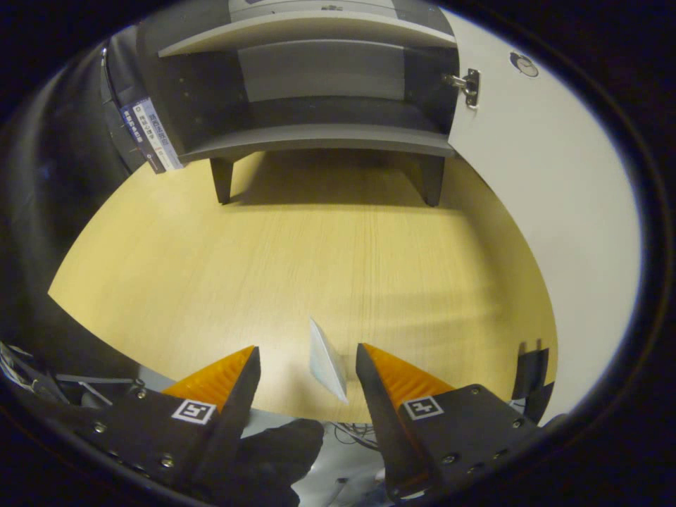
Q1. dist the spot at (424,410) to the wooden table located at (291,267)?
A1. 24.0 cm

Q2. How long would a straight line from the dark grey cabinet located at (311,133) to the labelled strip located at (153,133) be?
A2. 44.3 cm

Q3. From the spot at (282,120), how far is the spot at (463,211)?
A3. 33.2 cm

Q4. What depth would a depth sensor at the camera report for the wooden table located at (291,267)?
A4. 28.0 cm

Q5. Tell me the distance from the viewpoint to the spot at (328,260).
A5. 28.7 cm

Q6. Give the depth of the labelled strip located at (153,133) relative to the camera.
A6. 34.0 cm

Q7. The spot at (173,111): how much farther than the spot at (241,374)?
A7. 7.7 cm

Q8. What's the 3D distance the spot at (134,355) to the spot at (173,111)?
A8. 37.6 cm

